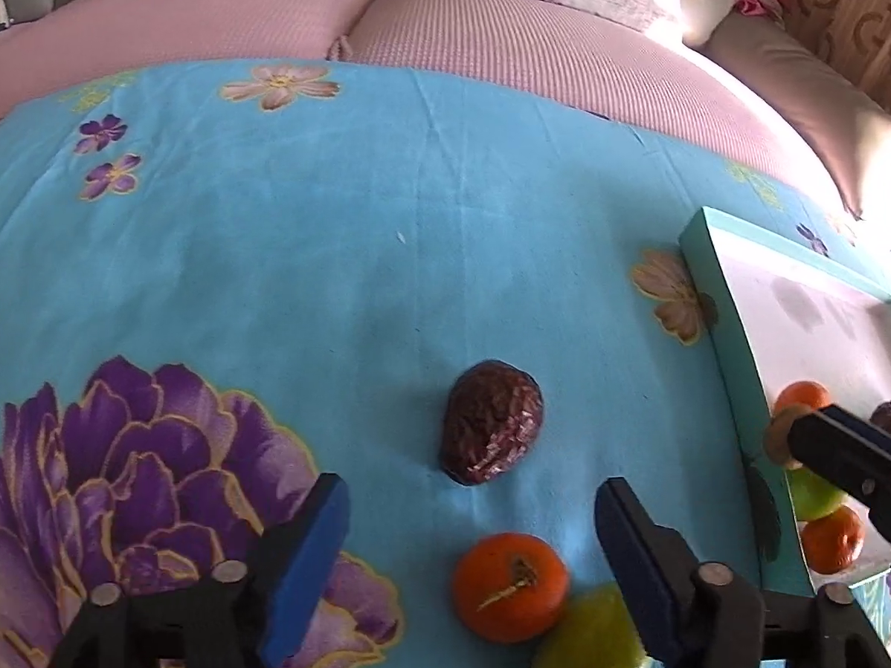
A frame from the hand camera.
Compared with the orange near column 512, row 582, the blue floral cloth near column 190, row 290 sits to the left in the photo.
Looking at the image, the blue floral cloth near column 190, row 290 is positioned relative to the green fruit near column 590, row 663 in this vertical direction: up.
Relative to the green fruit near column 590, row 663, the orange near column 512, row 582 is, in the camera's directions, 2.3 cm left, 2.5 cm up and 1.1 cm forward.
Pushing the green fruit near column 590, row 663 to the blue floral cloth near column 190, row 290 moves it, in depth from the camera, farther
